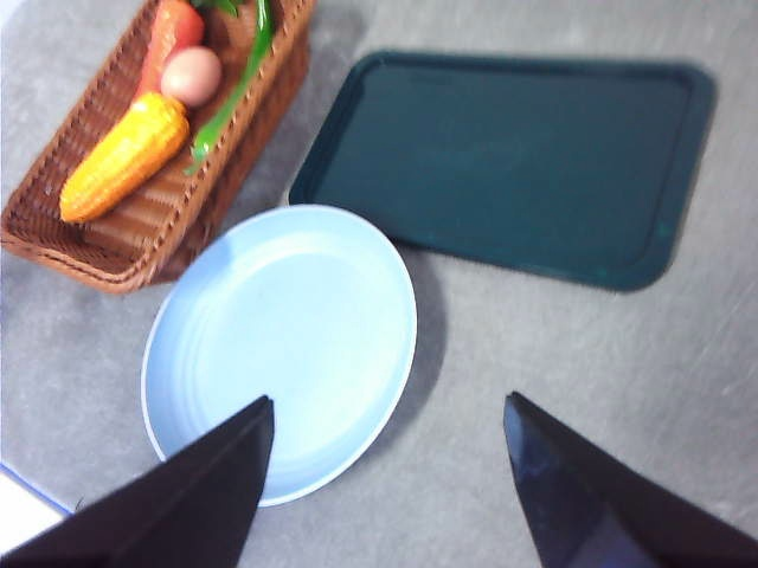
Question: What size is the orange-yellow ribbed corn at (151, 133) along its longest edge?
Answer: 5.2 in

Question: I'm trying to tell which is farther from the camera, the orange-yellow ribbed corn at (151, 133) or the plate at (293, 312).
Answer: the orange-yellow ribbed corn

